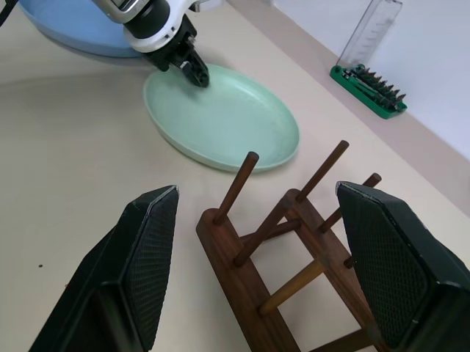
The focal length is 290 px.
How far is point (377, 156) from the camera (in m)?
0.434
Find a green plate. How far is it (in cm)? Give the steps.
Location: (221, 121)
Edges: (146, 81), (293, 154)
Apparent span = √((293 - 146)² + (154 - 81)²) = 164 px
Real span ≈ 19.4 cm
Depth = focal length × real span / apparent span = 290 × 19.4 / 164 = 34.3 cm
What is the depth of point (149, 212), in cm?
7.5
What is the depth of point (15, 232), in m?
0.195
